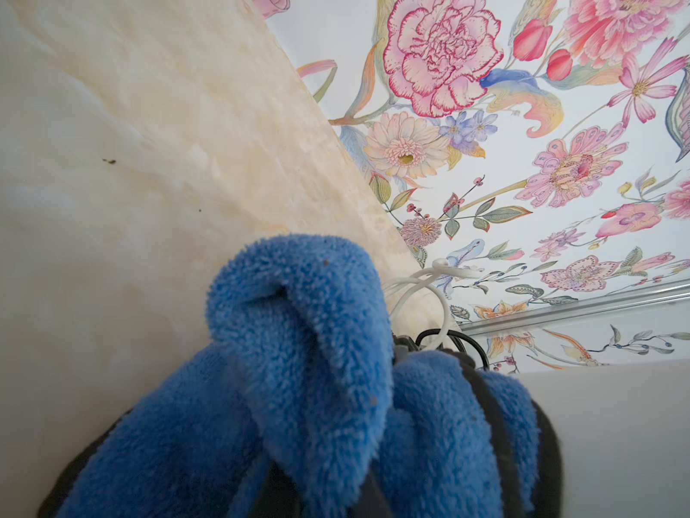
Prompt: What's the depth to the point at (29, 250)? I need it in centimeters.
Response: 8.8 cm from the camera.

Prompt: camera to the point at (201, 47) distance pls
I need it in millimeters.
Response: Maybe 194 mm.

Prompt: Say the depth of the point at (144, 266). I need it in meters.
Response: 0.120 m from the camera.

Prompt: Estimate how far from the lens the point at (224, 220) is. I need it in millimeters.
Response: It's 170 mm away.

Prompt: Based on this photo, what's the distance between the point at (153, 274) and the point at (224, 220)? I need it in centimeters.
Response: About 5.6 cm apart.

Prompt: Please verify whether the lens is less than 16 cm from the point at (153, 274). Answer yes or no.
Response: yes

